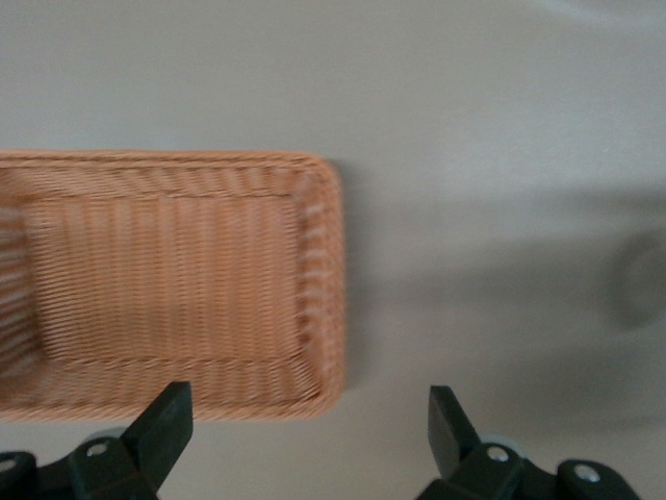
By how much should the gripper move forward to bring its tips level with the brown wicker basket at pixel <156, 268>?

Approximately 0.250 m

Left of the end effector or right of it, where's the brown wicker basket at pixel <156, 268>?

Left

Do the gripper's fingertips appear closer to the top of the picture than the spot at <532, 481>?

Yes

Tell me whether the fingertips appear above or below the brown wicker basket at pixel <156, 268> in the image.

Below

